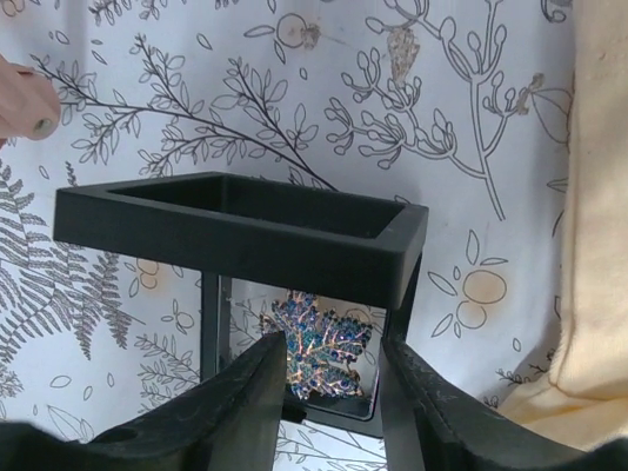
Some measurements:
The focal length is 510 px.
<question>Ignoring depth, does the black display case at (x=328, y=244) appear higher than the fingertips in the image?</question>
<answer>yes</answer>
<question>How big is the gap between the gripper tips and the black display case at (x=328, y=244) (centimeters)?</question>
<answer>7.1 cm</answer>
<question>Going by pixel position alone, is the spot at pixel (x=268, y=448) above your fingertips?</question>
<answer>no</answer>
